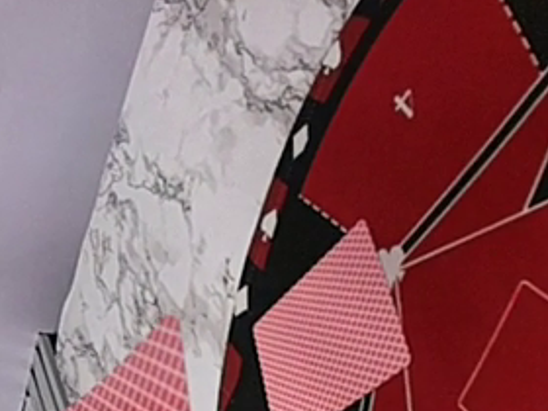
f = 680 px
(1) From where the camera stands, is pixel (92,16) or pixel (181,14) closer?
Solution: pixel (181,14)
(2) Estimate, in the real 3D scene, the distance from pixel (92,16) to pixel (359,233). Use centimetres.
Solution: About 39.3 cm, straight-line.
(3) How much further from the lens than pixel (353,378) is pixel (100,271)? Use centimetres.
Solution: 27.9 cm, approximately.
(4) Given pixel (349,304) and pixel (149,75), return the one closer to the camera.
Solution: Pretty sure it's pixel (349,304).
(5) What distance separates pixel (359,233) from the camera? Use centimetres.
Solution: It's roughly 26.7 cm from the lens.
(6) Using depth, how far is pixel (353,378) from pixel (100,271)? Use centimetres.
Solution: Looks like 32.7 cm.
